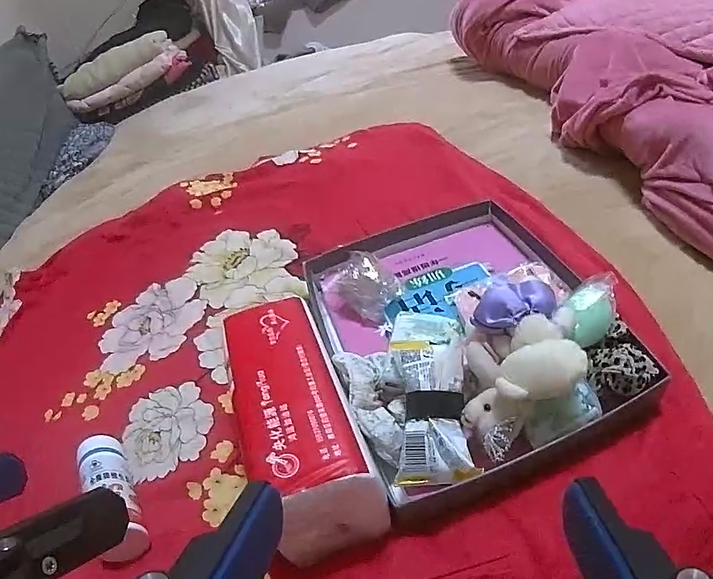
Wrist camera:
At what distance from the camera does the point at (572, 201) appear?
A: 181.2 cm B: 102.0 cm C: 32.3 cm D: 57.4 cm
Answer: D
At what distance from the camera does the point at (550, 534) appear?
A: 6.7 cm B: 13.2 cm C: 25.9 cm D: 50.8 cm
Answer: C
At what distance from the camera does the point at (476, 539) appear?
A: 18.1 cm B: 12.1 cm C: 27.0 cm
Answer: C
